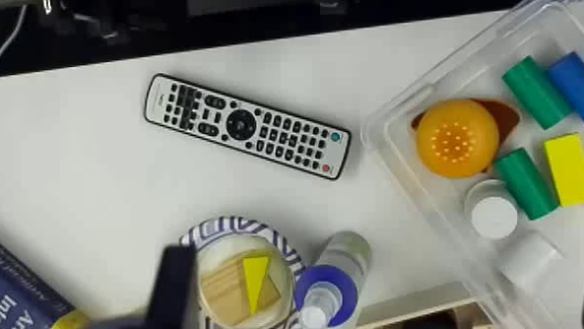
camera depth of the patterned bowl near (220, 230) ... 70 centimetres.
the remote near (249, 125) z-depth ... 70 centimetres.
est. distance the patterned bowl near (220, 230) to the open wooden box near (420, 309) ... 20 centimetres.
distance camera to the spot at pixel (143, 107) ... 71 centimetres.
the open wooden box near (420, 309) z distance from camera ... 65 centimetres.
